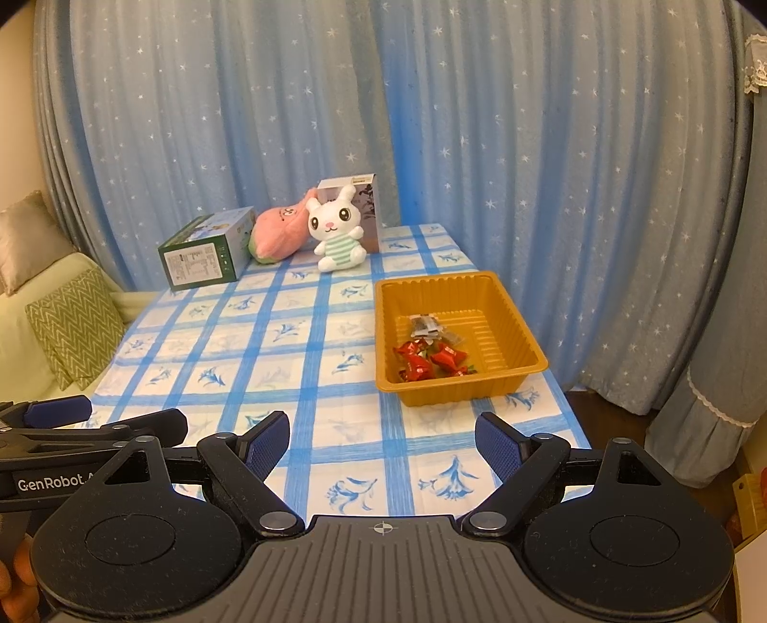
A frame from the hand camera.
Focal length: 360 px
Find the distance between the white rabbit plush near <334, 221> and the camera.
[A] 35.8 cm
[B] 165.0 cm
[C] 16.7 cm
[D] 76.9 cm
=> [D] 76.9 cm
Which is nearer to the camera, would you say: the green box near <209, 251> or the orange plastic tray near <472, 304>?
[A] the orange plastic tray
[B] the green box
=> [A] the orange plastic tray
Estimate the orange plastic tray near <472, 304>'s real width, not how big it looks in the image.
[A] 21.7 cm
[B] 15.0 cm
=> [A] 21.7 cm
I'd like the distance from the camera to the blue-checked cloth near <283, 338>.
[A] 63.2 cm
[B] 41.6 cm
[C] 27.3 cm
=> [A] 63.2 cm
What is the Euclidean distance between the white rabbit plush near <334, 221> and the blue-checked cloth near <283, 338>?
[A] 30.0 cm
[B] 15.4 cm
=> [A] 30.0 cm
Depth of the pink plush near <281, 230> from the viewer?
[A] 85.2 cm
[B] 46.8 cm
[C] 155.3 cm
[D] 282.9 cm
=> [A] 85.2 cm
